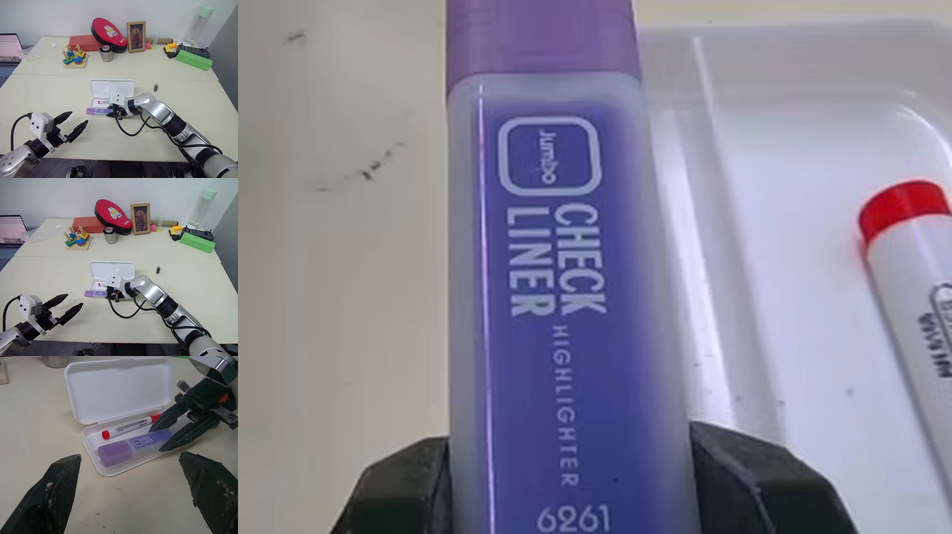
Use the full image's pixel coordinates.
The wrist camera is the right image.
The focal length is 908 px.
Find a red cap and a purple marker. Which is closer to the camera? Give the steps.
Red cap: pixel (904, 212), depth ≈ 15.1 cm
Purple marker: pixel (561, 344), depth ≈ 9.2 cm
Depths: 9.2 < 15.1
Answer: purple marker
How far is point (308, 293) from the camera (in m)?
0.166
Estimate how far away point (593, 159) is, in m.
0.100
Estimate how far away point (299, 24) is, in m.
0.200
